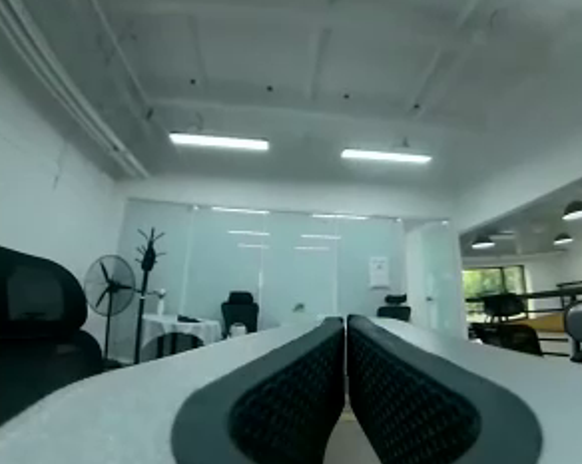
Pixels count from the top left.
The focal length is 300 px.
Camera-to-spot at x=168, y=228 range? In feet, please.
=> ~14.1 ft.
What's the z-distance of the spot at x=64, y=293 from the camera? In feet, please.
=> ~1.8 ft.
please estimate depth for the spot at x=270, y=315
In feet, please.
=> ~13.4 ft.
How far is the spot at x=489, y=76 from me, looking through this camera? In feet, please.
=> ~9.5 ft.
